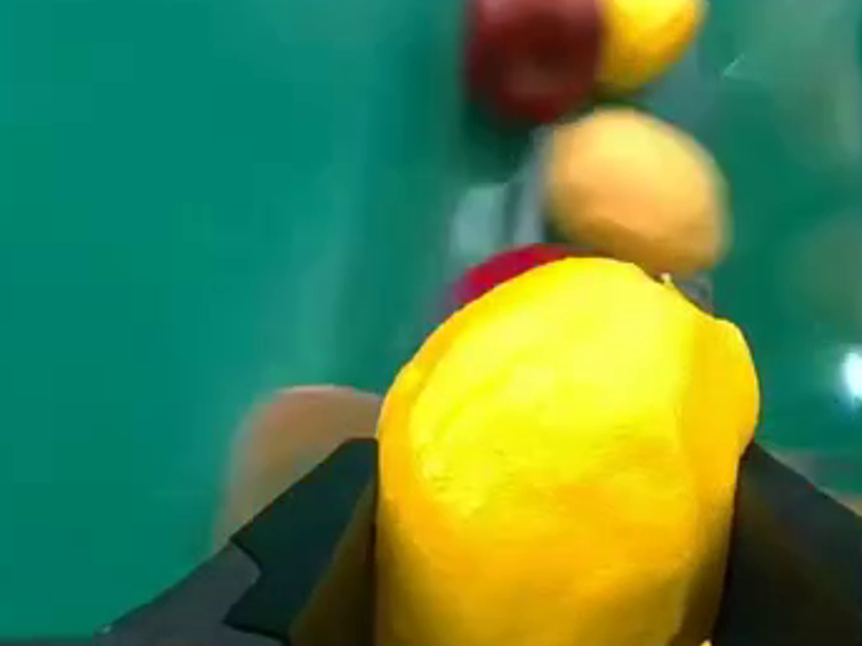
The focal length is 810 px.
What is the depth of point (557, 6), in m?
0.31
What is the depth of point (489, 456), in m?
0.08
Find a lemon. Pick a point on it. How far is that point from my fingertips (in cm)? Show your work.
Where the fingertips would meet: pixel (534, 482), depth ≈ 11.0 cm
Lemon: pixel (567, 512), depth ≈ 7.9 cm
Forward = object depth − fingertip depth = 7.9 − 11.0 = -3.1 cm
Right of the fingertips ≈ 0.0 cm
Down from the fingertips ≈ -0.2 cm
Total distance = √(forward² + right² + down²) = √((-3.1)² + 0.0² + (-0.2)²) = 3.1 cm
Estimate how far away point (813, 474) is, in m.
0.37
